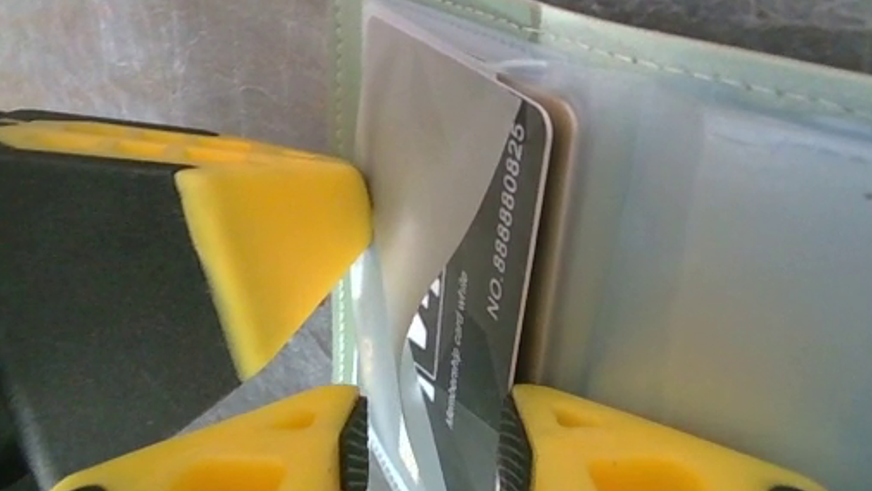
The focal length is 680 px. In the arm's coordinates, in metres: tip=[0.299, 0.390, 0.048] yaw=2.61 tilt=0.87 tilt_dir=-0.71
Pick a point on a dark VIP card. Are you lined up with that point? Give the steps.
Dark VIP card: pixel (466, 328)
Spot straight below the gripper: (501, 374)
Error right in the picture ≈ -0.009 m
Error up in the picture ≈ 0.003 m
Picture right, in the arm's axes = (cos(yaw), sin(yaw)) = (cos(2.61), sin(2.61)) = (-0.862, 0.507)
Picture up, in the arm's axes = (-sin(yaw), cos(yaw)) = (-0.507, -0.862)
Move = error right × picture right + error up × picture up = -0.009 × (-0.862, 0.507) + 0.003 × (-0.507, -0.862) = (0.006, -0.007) m
New position = tip + move = (0.299, 0.390) + (0.006, -0.007) = (0.305, 0.383) m
Length of the move = √(0.006² + (-0.007)²) = 0.009 m
Lined up (within 0.02 m)? 0.009 < 0.02, so yes
